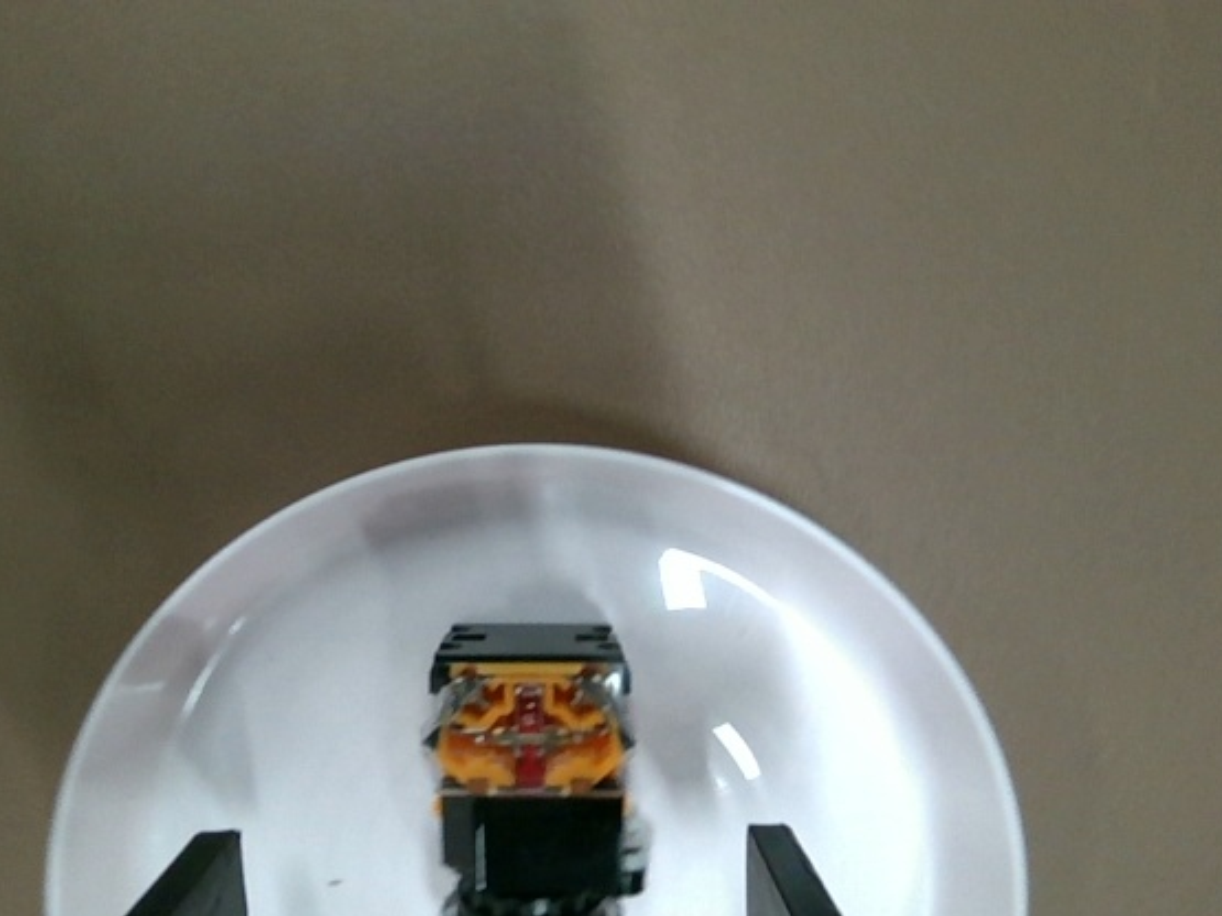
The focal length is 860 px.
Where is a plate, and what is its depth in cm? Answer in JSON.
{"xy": [798, 699], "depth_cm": 16.7}
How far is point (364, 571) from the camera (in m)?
0.16
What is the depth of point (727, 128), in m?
0.16
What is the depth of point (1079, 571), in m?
0.17
